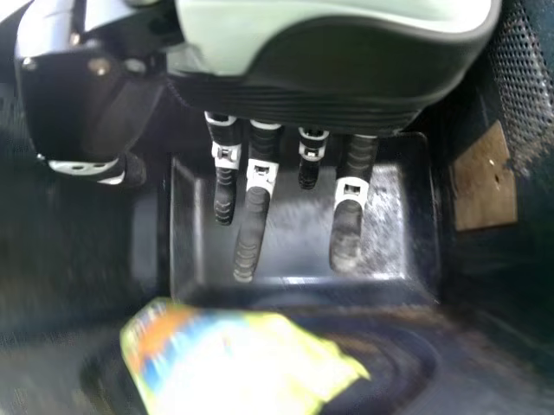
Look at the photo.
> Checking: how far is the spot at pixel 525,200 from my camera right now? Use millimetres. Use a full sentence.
Looking through the camera, the spot at pixel 525,200 is about 136 mm away.
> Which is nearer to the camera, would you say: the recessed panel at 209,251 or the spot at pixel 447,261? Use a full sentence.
For the recessed panel at 209,251 versus the spot at pixel 447,261, closer to the camera is the spot at pixel 447,261.
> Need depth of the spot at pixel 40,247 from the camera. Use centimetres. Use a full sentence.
Along the camera's viewing axis, the spot at pixel 40,247 is 21.3 cm out.
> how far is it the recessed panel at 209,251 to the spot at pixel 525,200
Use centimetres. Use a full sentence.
The recessed panel at 209,251 and the spot at pixel 525,200 sit about 44.0 cm from each other.
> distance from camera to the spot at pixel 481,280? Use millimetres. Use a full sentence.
Along the camera's viewing axis, the spot at pixel 481,280 is 205 mm out.
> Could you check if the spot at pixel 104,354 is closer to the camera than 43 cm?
Yes
